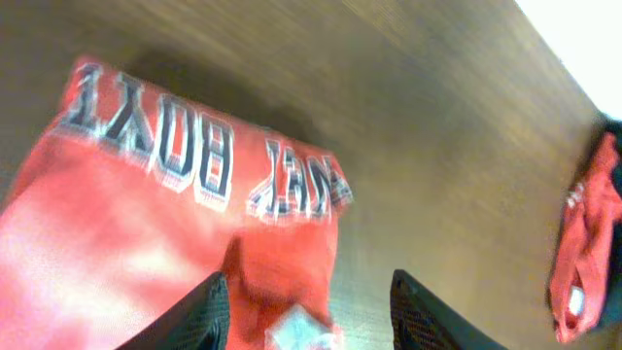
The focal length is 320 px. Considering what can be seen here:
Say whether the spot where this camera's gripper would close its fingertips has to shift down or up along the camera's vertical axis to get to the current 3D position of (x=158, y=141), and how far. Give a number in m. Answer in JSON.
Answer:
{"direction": "up", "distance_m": 0.051}

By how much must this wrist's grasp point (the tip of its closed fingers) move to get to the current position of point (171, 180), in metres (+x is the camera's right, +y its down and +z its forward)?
(-0.070, -0.031, 0.064)

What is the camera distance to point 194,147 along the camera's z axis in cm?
16.4

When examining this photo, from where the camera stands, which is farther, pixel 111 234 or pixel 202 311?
pixel 111 234

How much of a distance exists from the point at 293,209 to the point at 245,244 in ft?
0.115

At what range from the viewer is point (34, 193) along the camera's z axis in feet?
0.454

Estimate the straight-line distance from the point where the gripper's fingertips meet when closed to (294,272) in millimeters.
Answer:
106

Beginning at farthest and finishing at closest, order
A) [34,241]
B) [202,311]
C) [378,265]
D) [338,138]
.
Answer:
[378,265] → [338,138] → [34,241] → [202,311]

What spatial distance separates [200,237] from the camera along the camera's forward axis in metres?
0.170

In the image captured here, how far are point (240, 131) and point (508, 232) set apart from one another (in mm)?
397

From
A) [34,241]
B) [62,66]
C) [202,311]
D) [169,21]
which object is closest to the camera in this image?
[202,311]

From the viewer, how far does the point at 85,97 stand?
14.6 cm

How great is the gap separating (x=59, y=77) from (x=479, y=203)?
1.334ft

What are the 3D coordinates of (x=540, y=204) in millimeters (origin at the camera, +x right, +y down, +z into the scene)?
(332, 42, 452)

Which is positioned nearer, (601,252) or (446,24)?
(446,24)

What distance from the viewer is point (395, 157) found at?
0.300 metres

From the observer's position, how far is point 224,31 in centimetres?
21.1

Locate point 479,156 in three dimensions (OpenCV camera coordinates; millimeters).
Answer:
(196, -23, 366)

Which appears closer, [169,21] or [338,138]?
[169,21]

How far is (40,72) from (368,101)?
0.224m

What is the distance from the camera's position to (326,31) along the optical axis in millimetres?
249

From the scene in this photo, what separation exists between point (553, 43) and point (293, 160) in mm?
434

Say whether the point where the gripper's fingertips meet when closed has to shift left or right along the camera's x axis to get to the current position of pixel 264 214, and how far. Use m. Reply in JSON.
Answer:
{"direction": "left", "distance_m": 0.026}

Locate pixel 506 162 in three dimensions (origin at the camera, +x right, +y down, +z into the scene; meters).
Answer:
(0.247, -0.017, 0.397)

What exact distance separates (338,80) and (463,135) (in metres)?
0.174

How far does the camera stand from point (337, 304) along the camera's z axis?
0.283 meters

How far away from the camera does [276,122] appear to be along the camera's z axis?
0.774 ft
